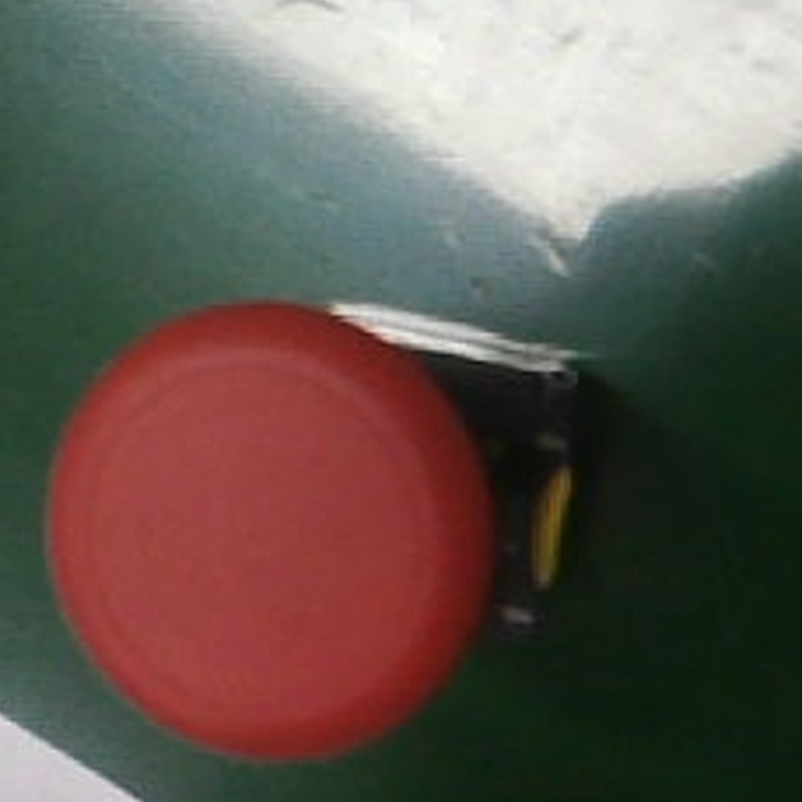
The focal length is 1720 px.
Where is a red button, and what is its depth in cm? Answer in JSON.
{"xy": [271, 502], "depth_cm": 13.3}
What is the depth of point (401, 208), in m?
0.210
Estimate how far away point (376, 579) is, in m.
0.132
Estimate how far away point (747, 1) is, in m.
0.200
